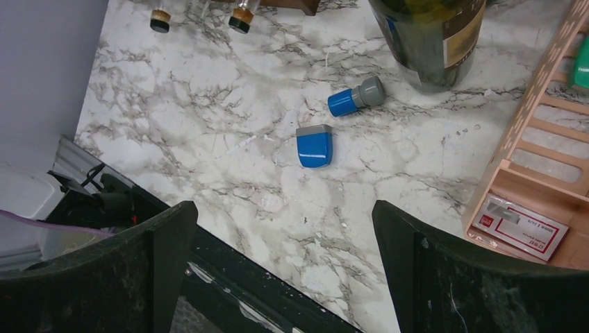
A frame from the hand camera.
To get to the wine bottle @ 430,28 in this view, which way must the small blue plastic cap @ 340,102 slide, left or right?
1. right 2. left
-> 1. right
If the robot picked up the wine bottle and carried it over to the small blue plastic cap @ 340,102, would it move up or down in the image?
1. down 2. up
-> 1. down
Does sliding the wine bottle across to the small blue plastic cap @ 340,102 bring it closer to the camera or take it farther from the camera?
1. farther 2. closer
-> 1. farther
